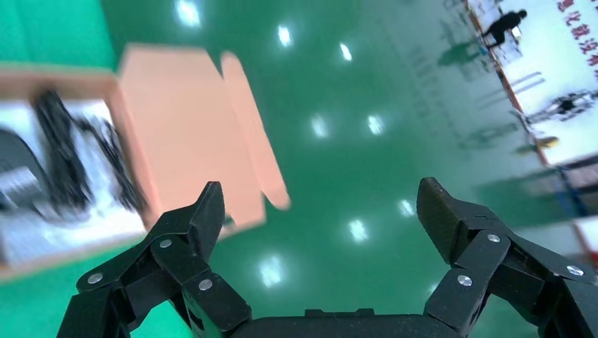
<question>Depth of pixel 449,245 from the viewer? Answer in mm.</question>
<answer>Maybe 119 mm.</answer>
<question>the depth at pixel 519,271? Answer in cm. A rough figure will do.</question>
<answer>Close to 9 cm.</answer>
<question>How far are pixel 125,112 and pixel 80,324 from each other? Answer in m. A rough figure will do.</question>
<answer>Close to 0.44 m.</answer>
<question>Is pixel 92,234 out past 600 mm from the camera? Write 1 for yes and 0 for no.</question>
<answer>0</answer>
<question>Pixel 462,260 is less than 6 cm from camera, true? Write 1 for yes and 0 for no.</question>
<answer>0</answer>
